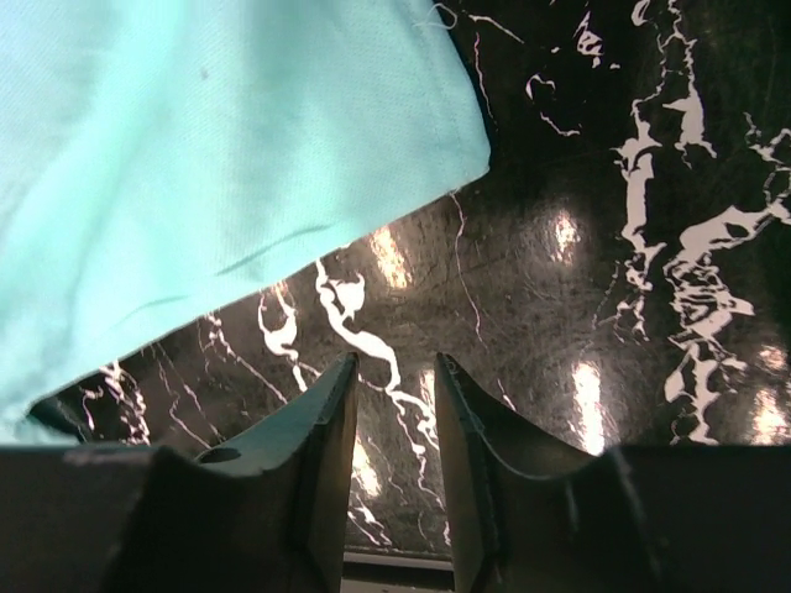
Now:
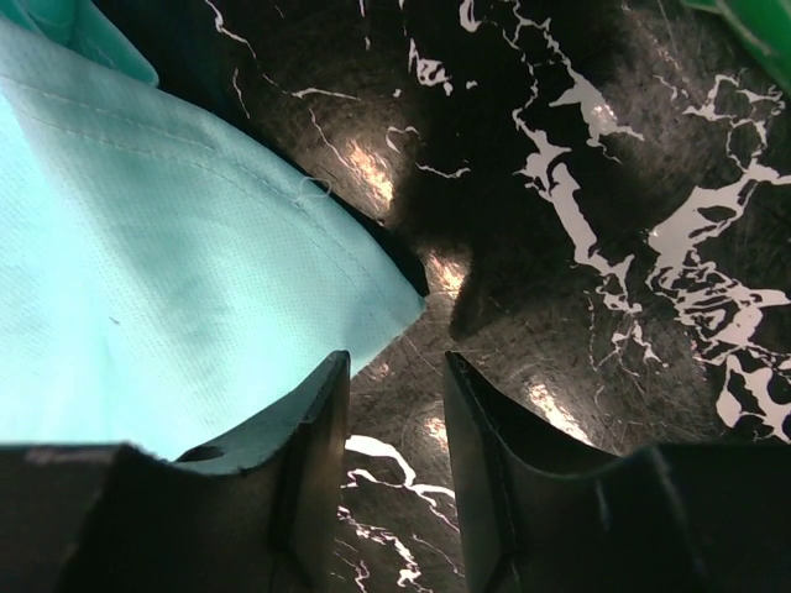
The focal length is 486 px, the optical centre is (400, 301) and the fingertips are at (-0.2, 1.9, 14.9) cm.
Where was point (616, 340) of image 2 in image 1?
[620, 307]
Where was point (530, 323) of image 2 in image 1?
[563, 273]
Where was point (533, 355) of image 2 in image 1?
[552, 301]
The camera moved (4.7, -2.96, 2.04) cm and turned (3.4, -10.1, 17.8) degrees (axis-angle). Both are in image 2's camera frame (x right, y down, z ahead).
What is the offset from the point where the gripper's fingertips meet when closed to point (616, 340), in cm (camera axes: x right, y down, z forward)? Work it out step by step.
Match in image 1: (620, 307)
Lens distortion: small
Without the rotation = (620, 307) rotated by (-3.4, 10.1, -17.8) degrees = (726, 249)
Disparity in x = 726 − 616 = 110 px
Pixels from centre = 726 − 400 = 326 px
Depth = (focal length × move right − pixels from centre × move ahead) ÷ disparity = (486 × 4.7 − 326 × 2.04) ÷ 110 = (2284.2 − 665.04) ÷ 110 = 1619.16 ÷ 110 = 14.7 cm
Right of the camera = (x − centre x) × depth ÷ focal length = (616 − 400) × 14.7 ÷ 486 = 6.5 cm
Down from the camera = (y − centre y) × depth ÷ focal length = (340 − 301) × 14.7 ÷ 486 = 1.2 cm
From the fingertips = (right, down, depth) − fingertips = (6.5, 1.2, 14.7) − (-0.2, 1.9, 14.9) = (6.7, -0.7, -0.2) cm
Would the fingertips close on that exact spot? no
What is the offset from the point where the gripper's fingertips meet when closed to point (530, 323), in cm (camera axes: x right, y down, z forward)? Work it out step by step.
Match in image 1: (563, 273)
Lens distortion: small
Without the rotation = (563, 273) rotated by (-3.4, 10.1, -17.8) degrees = (649, 235)
Disparity in x = 649 − 530 = 119 px
Pixels from centre = 649 − 400 = 249 px
Depth = (focal length × move right − pixels from centre × move ahead) ÷ disparity = (486 × 4.7 − 249 × 2.04) ÷ 119 = (2284.2 − 507.96) ÷ 119 = 1776.24 ÷ 119 = 14.9 cm
Right of the camera = (x − centre x) × depth ÷ focal length = (530 − 400) × 14.9 ÷ 486 = 4.0 cm
Down from the camera = (y − centre y) × depth ÷ focal length = (323 − 301) × 14.9 ÷ 486 = 0.7 cm
From the fingertips = (right, down, depth) − fingertips = (4.0, 0.7, 14.9) − (-0.2, 1.9, 14.9) = (4.2, -1.2, 0.0) cm
Would the fingertips close on that exact spot? maybe
